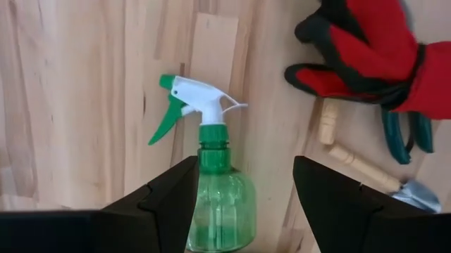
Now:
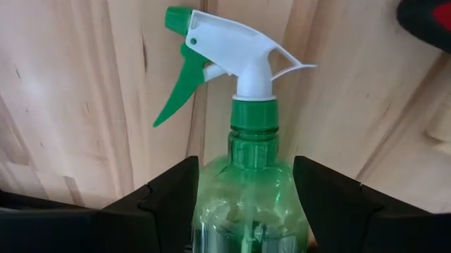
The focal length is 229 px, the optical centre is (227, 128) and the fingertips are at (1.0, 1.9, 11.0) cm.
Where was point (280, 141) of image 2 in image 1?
[232, 154]
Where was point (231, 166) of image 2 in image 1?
[201, 168]
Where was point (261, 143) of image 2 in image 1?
[218, 151]
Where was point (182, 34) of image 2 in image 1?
[169, 89]
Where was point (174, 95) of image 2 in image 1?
[163, 123]
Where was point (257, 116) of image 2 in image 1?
[215, 133]
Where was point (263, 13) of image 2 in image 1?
[216, 78]
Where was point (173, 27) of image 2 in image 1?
[163, 85]
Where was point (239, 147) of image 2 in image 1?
[204, 155]
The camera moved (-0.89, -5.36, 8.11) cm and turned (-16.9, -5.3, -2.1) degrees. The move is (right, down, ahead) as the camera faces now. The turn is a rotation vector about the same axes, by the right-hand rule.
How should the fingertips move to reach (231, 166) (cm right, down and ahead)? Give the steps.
In image 1: (201, 168)
Lens distortion: small
With the camera's turn undone = (201, 168) rotated by (16.9, 5.3, 2.1) degrees = (222, 99)
Parallax in y = 99 - 166 = -67 px
Pixels from centre = 99 - 128 = -29 px
Depth = (focal length * move down - pixels from centre * move ahead) / parallax = (229 * (-5.36) - (-29) * 8.11) / (-67) = (-1227.44 - (-235.19)) / (-67) = -992.25 / (-67) = 14.8 cm
Right of the camera = (x - centre x) * depth / focal length = (231 - 227) * 14.8 / 229 = 0.3 cm
Down from the camera = (y - centre y) * depth / focal length = (166 - 128) * 14.8 / 229 = 2.5 cm
Offset = (right, down, depth) - fingertips = (0.3, 2.5, 14.8) - (1.0, 1.9, 11.0) = (-0.7, 0.6, 3.8) cm
Between the fingers? no
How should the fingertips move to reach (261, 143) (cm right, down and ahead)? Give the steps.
In image 1: (218, 151)
Lens distortion: small
With the camera's turn undone = (218, 151) rotated by (16.9, 5.3, 2.1) degrees = (240, 83)
Parallax in y = 83 - 143 = -60 px
Pixels from centre = 83 - 128 = -45 px
Depth = (focal length * move down - pixels from centre * move ahead) / parallax = (229 * (-5.36) - (-45) * 8.11) / (-60) = (-1227.44 - (-364.95)) / (-60) = -862.49 / (-60) = 14.4 cm
Right of the camera = (x - centre x) * depth / focal length = (261 - 227) * 14.4 / 229 = 2.1 cm
Down from the camera = (y - centre y) * depth / focal length = (143 - 128) * 14.4 / 229 = 0.9 cm
Offset = (right, down, depth) - fingertips = (2.1, 0.9, 14.4) - (1.0, 1.9, 11.0) = (1.1, -1.0, 3.4) cm
Between the fingers? no
